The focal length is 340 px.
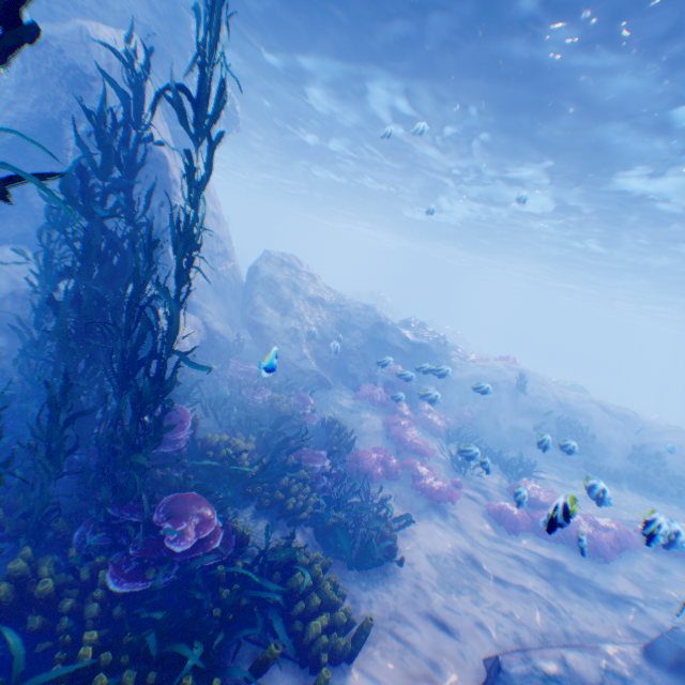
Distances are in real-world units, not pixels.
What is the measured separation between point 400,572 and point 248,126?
2556 centimetres

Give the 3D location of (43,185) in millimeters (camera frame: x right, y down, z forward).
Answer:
(-2071, -1086, 2371)

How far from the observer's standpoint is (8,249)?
10.6m

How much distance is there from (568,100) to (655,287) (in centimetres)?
3133

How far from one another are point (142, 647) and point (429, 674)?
4.29m

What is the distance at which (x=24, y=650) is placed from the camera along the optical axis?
3502 mm

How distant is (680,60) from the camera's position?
8359 mm

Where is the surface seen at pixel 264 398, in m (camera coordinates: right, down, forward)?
(-2.47, 1.79, 10.88)

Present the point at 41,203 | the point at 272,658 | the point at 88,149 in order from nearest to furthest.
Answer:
1. the point at 272,658
2. the point at 88,149
3. the point at 41,203

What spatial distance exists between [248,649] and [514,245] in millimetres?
36347

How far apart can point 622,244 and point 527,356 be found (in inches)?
2098

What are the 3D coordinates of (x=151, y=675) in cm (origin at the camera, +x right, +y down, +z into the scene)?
(-202, 353, 362)

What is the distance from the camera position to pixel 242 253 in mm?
46906

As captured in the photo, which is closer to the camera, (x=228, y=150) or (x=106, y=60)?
(x=106, y=60)

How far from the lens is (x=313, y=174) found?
2986cm

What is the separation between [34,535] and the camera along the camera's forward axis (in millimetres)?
4840

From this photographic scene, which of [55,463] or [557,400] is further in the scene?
[557,400]

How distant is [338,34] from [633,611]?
58.3 feet

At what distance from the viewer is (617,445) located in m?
16.1

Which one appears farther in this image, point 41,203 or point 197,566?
point 41,203

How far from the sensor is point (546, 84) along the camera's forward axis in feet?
34.5

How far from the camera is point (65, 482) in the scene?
20.4 ft

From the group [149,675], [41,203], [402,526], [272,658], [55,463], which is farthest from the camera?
[41,203]
